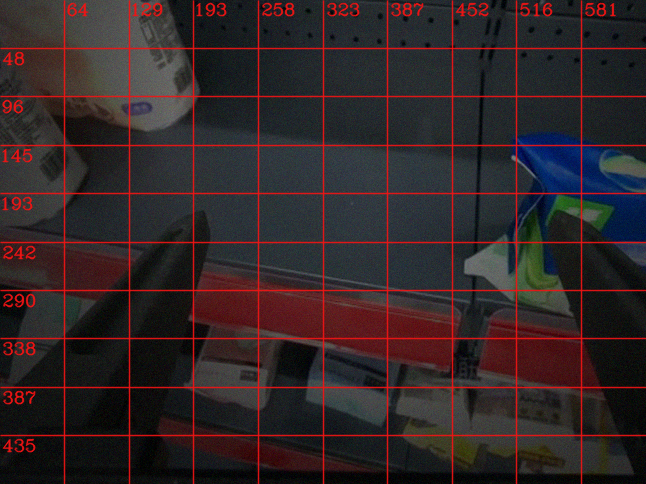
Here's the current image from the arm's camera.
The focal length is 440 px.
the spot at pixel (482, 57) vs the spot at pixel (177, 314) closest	The spot at pixel (177, 314)
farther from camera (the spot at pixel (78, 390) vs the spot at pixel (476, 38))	The spot at pixel (476, 38)
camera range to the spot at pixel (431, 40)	0.43 meters
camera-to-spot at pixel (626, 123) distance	0.35 meters
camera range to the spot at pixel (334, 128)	0.37 meters
